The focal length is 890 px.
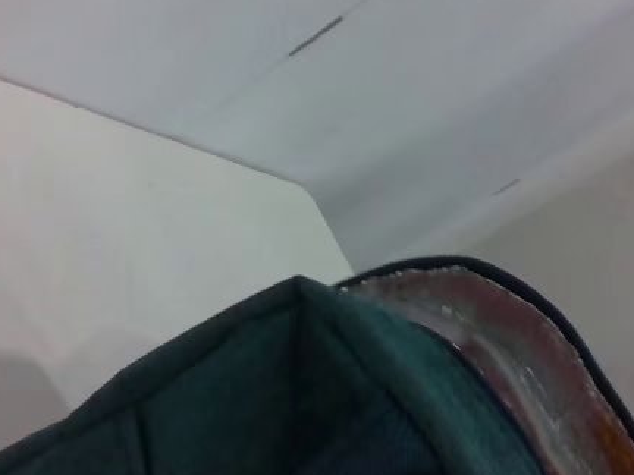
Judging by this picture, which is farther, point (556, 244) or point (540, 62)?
point (556, 244)

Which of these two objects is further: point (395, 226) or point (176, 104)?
point (395, 226)

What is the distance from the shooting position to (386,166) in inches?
35.40

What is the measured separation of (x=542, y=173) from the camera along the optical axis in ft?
4.05

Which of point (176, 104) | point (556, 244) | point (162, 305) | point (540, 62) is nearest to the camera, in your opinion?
point (162, 305)

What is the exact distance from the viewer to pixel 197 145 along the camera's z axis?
650mm

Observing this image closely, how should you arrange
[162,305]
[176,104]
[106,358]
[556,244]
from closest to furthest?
[106,358] < [162,305] < [176,104] < [556,244]

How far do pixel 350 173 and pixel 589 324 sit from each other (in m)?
0.70

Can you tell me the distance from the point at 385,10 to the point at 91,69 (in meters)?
0.21

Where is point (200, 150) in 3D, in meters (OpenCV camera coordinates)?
(-0.086, -0.065, 0.658)

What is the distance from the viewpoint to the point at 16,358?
0.36 metres

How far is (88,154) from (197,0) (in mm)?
106

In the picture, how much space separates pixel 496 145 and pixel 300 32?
0.49m

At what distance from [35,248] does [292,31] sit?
0.764 ft

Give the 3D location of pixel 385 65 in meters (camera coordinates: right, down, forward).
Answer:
(0.051, -0.129, 0.677)

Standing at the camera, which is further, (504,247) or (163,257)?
(504,247)

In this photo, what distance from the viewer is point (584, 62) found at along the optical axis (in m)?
0.89

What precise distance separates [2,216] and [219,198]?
0.25m

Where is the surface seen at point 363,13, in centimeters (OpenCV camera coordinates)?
(3.0, -14.5, 58.6)

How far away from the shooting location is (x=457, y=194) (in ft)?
3.69

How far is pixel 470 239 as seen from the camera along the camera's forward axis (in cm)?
142.1

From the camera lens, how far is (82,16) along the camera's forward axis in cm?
44.8

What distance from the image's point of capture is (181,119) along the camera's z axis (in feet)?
1.97
